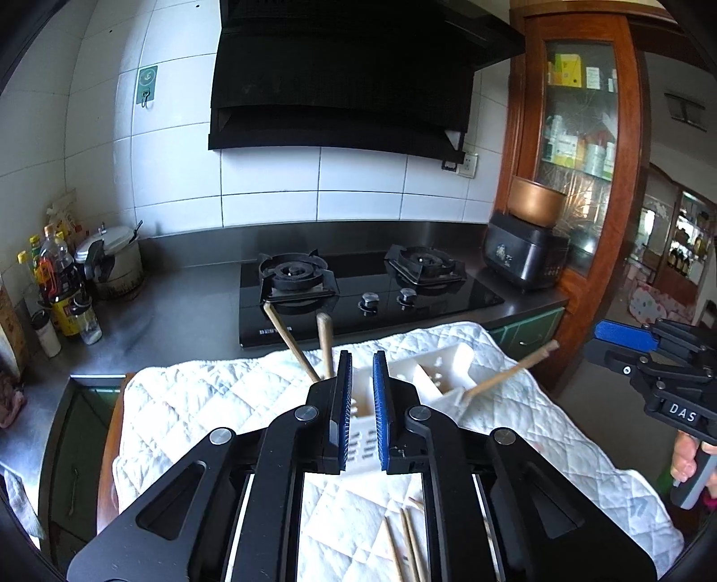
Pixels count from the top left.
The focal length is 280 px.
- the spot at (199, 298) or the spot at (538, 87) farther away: The spot at (538, 87)
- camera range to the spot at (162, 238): 28.9 inches
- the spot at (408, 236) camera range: 42.6 inches
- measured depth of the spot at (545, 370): 39.9 inches
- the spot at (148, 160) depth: 24.3 inches
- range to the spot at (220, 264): 33.2 inches
